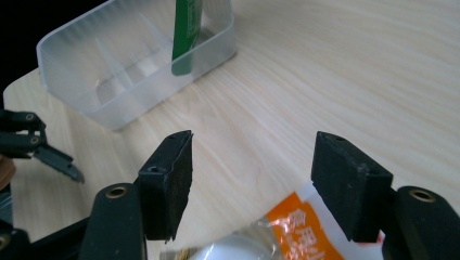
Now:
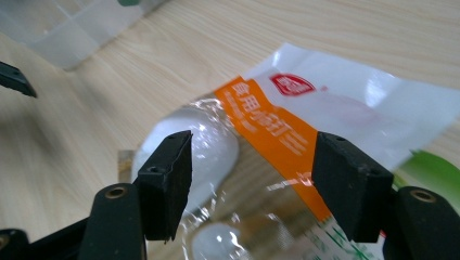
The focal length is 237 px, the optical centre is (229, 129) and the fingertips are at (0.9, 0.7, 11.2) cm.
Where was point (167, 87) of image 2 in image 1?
[213, 177]
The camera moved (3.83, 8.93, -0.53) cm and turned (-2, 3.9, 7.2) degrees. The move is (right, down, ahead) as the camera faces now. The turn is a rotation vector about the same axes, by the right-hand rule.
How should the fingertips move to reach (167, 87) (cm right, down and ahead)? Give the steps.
Same point in image 1: (213, 177)
Lens distortion: small
Without the rotation = (213, 177) rotated by (2, -3.9, -7.2) degrees = (203, 171)
Disparity in y = 171 − 87 = 84 px
Pixels from centre = 171 − 129 = 42 px
Depth = (focal length × move down − pixels from centre × move ahead) / disparity = (237 × 8.93 − 42 × (-0.53)) / 84 = (2116.41 − (-22.26)) / 84 = 2138.67 / 84 = 25.5 cm
Right of the camera = (x − centre x) × depth / focal length = (167 − 229) × 25.5 / 237 = -6.7 cm
Down from the camera = (y − centre y) × depth / focal length = (87 − 129) × 25.5 / 237 = -4.5 cm
Offset = (right, down, depth) − fingertips = (-6.7, -4.5, 25.5) − (0.9, 0.7, 11.2) = (-7.6, -5.2, 14.3) cm
If I closed now, would that point be between the fingertips? no
